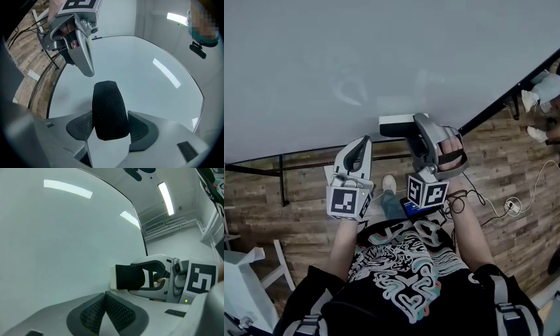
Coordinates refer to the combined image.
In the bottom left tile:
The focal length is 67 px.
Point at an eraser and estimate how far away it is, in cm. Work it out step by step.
Position in the image: (129, 278)
Edge pixels: (127, 289), (128, 265)
Size in the image = √((128 - 127)² + (289 - 265)²) = 24 px
Physical size ≈ 5.4 cm
Depth = focal length · physical size / size in the image = 67 · 5.4 / 24 = 15.1 cm
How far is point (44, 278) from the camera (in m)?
0.086
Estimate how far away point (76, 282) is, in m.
0.116
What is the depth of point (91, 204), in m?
0.177
